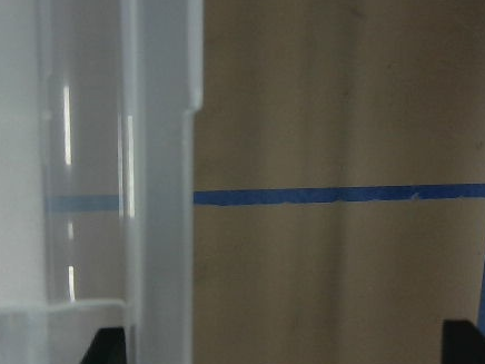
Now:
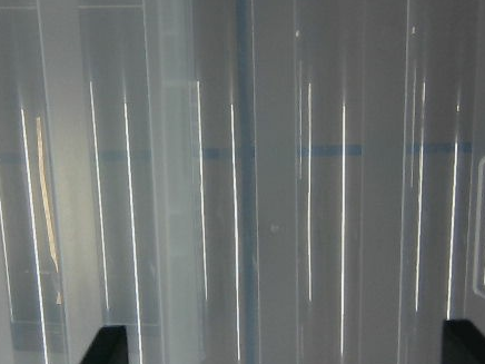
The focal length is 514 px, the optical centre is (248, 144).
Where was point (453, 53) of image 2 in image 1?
[442, 62]
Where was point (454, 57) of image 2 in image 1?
[443, 67]
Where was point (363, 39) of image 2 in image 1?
[323, 36]
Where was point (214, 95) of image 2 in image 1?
[95, 112]
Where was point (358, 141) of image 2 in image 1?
[312, 183]
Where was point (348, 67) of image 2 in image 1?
[301, 76]
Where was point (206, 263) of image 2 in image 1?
out of view
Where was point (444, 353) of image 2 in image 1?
on the gripper
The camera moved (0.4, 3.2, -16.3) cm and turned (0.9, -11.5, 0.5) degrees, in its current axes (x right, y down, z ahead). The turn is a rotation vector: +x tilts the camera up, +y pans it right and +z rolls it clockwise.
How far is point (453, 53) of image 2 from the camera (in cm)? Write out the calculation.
Same point in image 1: (442, 62)
Lens distortion: small
With the camera's turn undone = (442, 62) rotated by (-0.9, 11.5, -0.5) degrees = (570, 60)
Parallax in x = 570 - 453 = 117 px
Pixels from centre = 570 - 248 = 322 px
Depth = (focal length · move right - pixels from centre · move ahead) / parallax = (514 · 0.4 - 322 · (-16.3)) / 117 = (205.6 - (-5248.6)) / 117 = 5454.2 / 117 = 46.6 cm
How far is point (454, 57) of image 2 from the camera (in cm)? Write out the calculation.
Same point in image 1: (443, 67)
Lens distortion: small
With the camera's turn undone = (443, 67) rotated by (-0.9, 11.5, -0.5) degrees = (571, 65)
Parallax in x = 571 - 454 = 117 px
Pixels from centre = 571 - 248 = 323 px
Depth = (focal length · move right - pixels from centre · move ahead) / parallax = (514 · 0.4 - 323 · (-16.3)) / 117 = (205.6 - (-5264.9)) / 117 = 5470.5 / 117 = 46.8 cm
